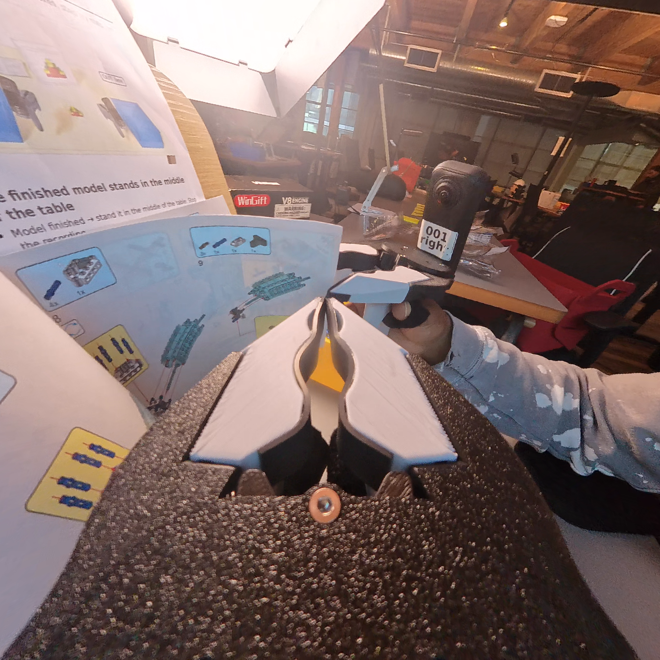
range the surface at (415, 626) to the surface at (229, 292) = 5.9 inches
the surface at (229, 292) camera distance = 6.2 inches
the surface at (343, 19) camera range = 13.8 inches
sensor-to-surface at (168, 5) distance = 13.2 inches
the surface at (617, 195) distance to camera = 164.2 inches
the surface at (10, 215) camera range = 4.6 inches
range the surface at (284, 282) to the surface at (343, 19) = 16.1 inches
